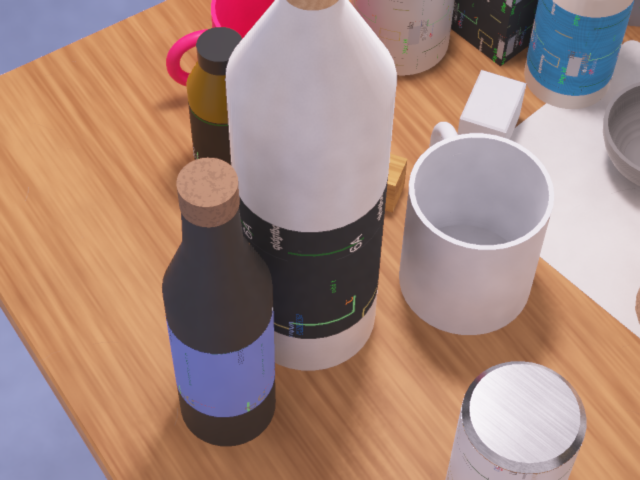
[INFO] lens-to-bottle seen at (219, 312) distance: 0.697 metres.
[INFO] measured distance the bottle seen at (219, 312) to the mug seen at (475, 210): 0.260 metres.
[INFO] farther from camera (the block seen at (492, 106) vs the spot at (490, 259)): The block seen at (492, 106).
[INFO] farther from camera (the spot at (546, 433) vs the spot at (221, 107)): The spot at (221, 107).
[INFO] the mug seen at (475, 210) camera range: 0.895 metres.
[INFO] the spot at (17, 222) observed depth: 0.912 metres.
